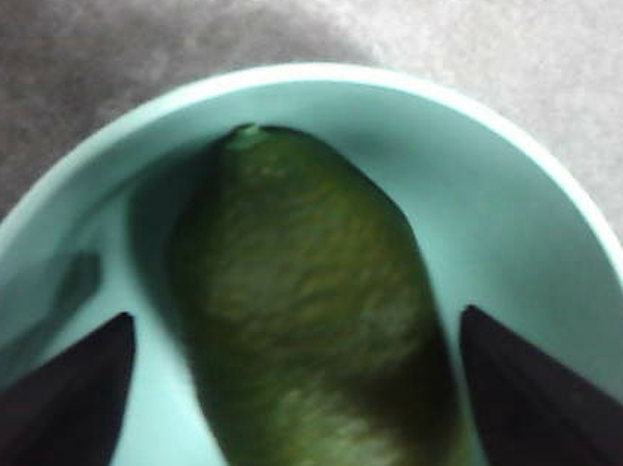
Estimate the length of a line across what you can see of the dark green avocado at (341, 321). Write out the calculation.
Physical span ≈ 4.5 cm
Edges: (191, 362), (433, 297)
Apparent span = √((433 - 191)² + (362 - 297)²) = 251 px
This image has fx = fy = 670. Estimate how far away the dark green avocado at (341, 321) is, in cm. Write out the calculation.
Distance from the camera = focal length × physical span / apparent span = 670 × 4.5 / 251 = 12.0 cm
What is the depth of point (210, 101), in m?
0.107
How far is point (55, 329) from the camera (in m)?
0.131
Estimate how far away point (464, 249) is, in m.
0.151
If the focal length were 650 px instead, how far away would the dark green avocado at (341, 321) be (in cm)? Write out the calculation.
Distance from the camera = focal length × physical span / apparent span = 650 × 4.5 / 251 = 11.7 cm
